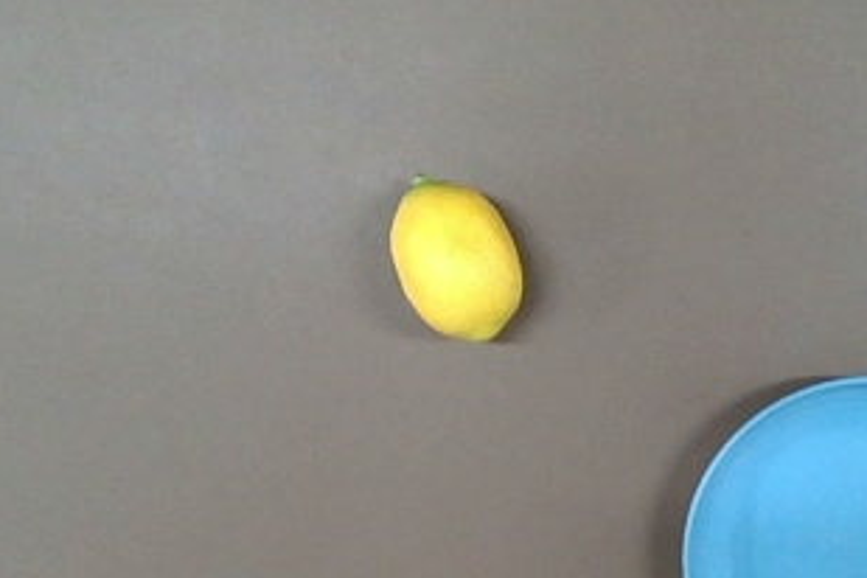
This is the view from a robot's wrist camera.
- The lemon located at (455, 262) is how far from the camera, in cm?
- about 53.8 cm
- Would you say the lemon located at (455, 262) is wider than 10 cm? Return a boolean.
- false
